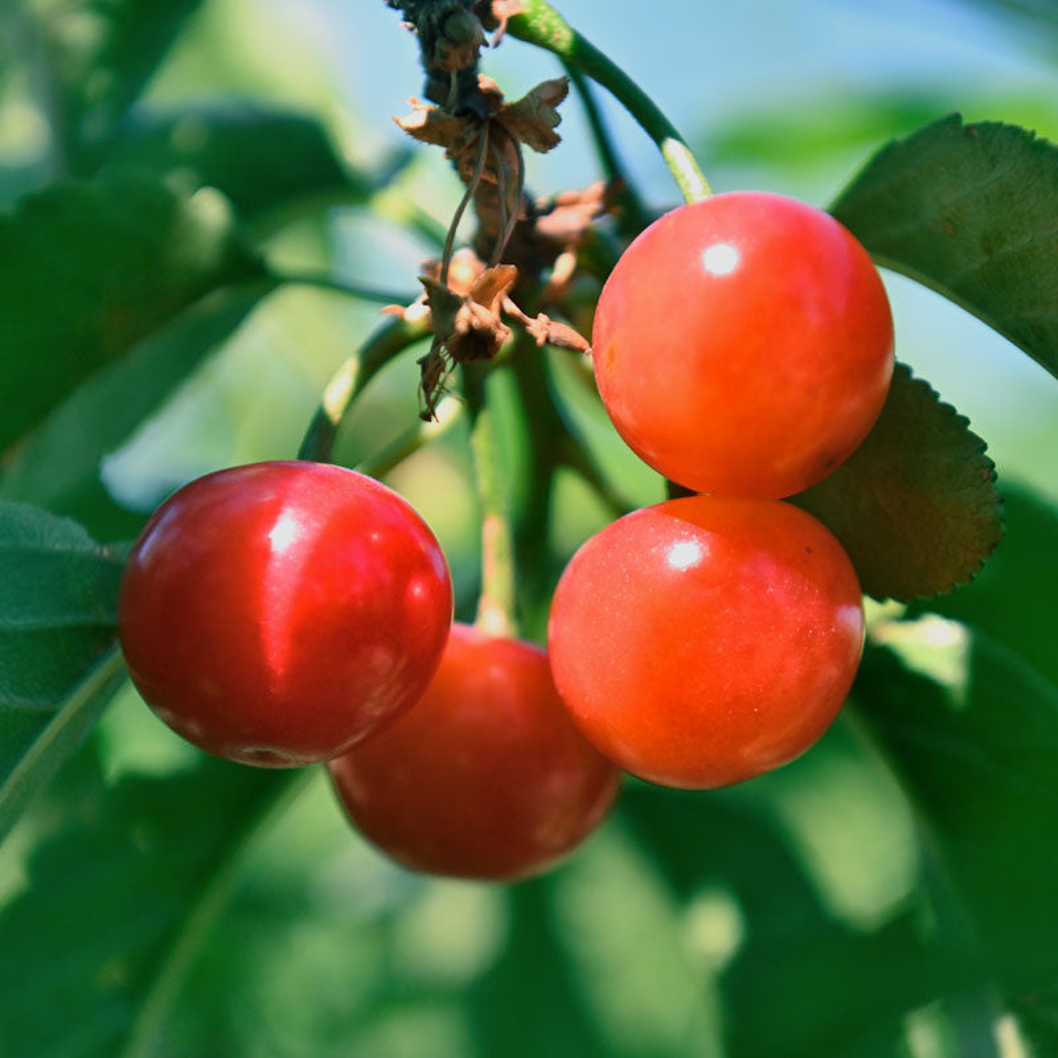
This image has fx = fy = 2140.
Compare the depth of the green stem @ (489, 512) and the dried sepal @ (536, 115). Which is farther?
the green stem
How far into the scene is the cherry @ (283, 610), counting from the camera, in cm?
12.9 cm
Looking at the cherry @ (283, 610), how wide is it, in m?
0.020 m
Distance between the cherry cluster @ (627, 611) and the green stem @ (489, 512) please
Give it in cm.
3.1 cm
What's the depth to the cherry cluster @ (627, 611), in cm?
13.3 cm
